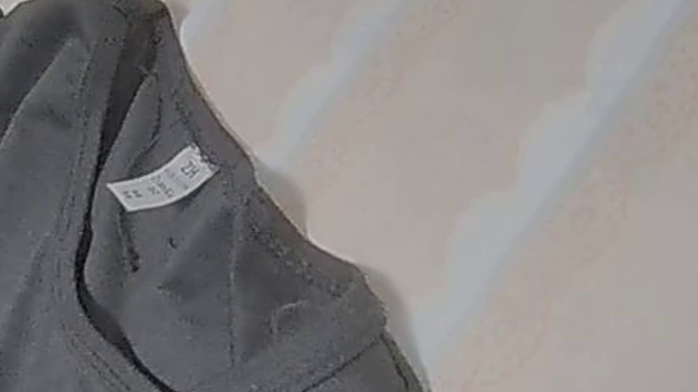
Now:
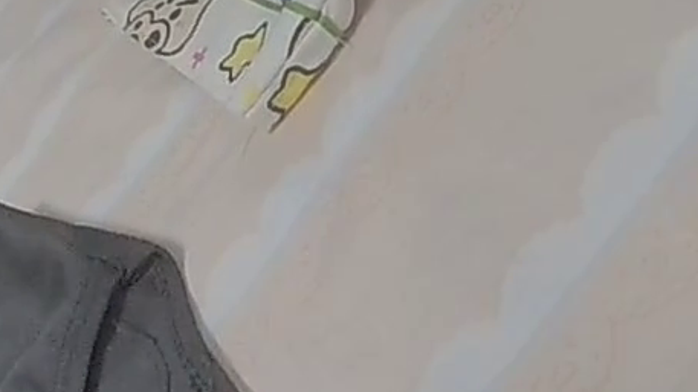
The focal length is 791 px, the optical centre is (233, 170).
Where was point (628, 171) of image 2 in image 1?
out of view
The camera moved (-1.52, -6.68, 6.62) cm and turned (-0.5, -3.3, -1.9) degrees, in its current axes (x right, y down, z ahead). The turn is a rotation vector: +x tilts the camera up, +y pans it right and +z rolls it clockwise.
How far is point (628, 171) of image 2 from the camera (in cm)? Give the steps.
In image 1: out of view, so can't triangulate
Estimated depth ≈ 16.3 cm
